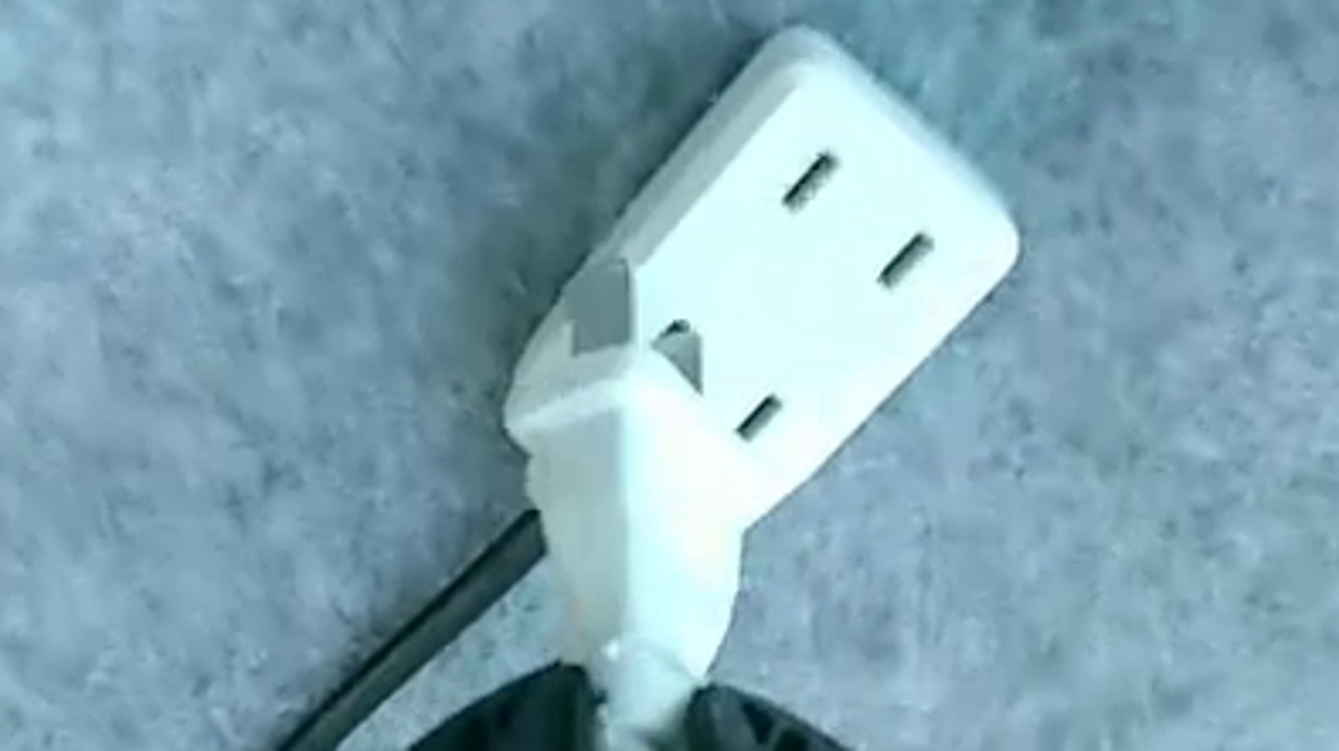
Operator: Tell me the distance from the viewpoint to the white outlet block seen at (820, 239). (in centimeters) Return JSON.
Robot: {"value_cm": 14.4}
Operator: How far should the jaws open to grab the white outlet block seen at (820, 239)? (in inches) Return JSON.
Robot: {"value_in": 1.2}
